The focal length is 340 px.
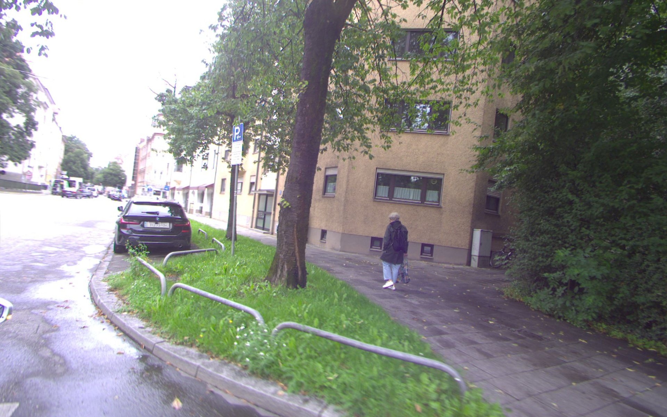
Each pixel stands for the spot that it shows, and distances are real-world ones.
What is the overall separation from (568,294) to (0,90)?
58.4m

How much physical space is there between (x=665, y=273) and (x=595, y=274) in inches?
32.6

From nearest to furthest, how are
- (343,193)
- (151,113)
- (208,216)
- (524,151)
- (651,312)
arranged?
(651,312) → (524,151) → (151,113) → (343,193) → (208,216)

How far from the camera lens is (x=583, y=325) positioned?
6.00 meters

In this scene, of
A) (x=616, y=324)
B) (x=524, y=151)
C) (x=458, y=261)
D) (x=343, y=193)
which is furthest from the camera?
(x=343, y=193)

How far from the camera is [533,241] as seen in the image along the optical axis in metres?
7.86

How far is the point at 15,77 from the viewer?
42862 millimetres

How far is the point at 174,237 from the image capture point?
8660 millimetres

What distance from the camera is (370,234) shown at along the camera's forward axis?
1402 centimetres

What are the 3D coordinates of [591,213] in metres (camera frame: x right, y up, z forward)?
(4.68, 0.08, 6.27)

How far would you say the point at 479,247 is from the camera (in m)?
13.0

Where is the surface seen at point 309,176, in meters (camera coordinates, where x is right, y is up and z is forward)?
(-0.39, 0.63, 5.34)

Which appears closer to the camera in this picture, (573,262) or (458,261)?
(573,262)

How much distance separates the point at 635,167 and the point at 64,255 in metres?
11.3

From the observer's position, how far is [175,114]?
11138mm

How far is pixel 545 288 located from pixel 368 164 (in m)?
7.92

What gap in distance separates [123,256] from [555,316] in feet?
31.2

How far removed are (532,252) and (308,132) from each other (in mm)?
5862

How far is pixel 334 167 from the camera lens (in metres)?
15.3

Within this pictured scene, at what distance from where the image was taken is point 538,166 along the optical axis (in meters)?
7.51

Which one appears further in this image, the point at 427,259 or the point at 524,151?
the point at 427,259

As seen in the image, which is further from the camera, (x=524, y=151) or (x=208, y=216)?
(x=208, y=216)

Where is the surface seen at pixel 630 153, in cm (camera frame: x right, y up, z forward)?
(523, 110, 607)
